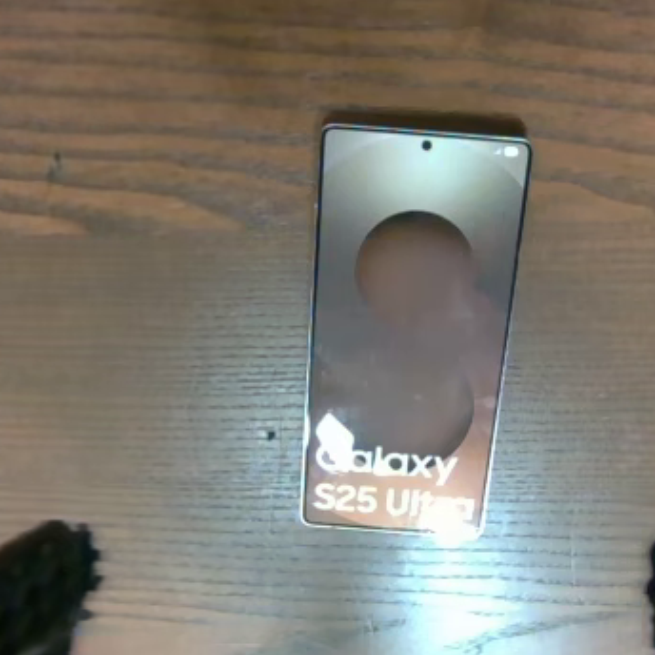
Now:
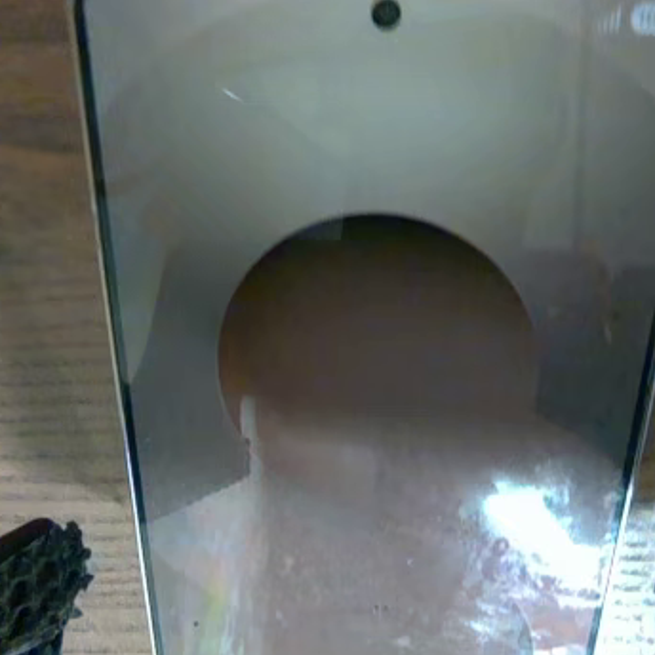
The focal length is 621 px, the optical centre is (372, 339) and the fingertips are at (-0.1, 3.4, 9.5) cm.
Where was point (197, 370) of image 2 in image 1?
[346, 266]
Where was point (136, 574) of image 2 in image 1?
[303, 374]
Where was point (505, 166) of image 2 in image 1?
[463, 198]
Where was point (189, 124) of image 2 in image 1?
[351, 177]
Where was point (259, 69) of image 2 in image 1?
[382, 161]
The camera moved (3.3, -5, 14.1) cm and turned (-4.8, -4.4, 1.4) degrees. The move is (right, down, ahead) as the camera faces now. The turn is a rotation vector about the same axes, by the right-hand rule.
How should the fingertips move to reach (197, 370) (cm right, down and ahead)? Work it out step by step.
Match in image 1: (346, 266)
Lens distortion: small
Corrected for the turn = (346, 266) rotated by (4.8, 4.4, -1.4) degrees = (391, 213)
Parallax in x = 391 - 197 = 194 px
Pixels from centre = 391 - 372 = 19 px
Depth = (focal length * move right - pixels from centre * move ahead) / parallax = (621 * 3.3 - 19 * 14.1) / 194 = (2049.3 - 267.9) / 194 = 1781.4 / 194 = 9.2 cm
Right of the camera = (x - centre x) * depth / focal length = (197 - 372) * 9.2 / 621 = -2.6 cm
Down from the camera = (y - centre y) * depth / focal length = (370 - 339) * 9.2 / 621 = 0.5 cm
From the fingertips = (right, down, depth) - fingertips = (-2.6, 0.5, 9.2) - (-0.1, 3.4, 9.5) = (-2.5, -2.9, -0.3) cm
Is that point where the fingertips would close? no
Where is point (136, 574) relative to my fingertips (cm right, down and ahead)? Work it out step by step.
Match in image 1: (303, 374)
Lens distortion: small
Corrected for the turn = (303, 374) rotated by (4.8, 4.4, -1.4) degrees = (351, 323)
Parallax in y = 323 - 574 = -251 px
Pixels from centre = 323 - 339 = -16 px
Depth = (focal length * move down - pixels from centre * move ahead) / parallax = (621 * (-5) - (-16) * 14.1) / (-251) = (-3105 - (-225.6)) / (-251) = -2879.4 / (-251) = 11.5 cm
Right of the camera = (x - centre x) * depth / focal length = (136 - 372) * 11.5 / 621 = -4.4 cm
Down from the camera = (y - centre y) * depth / focal length = (574 - 339) * 11.5 / 621 = 4.4 cm
From the fingertips = (right, down, depth) - fingertips = (-4.4, 4.4, 11.5) - (-0.1, 3.4, 9.5) = (-4.3, 1.0, 2.0) cm
Is that point where the fingertips would close? maybe
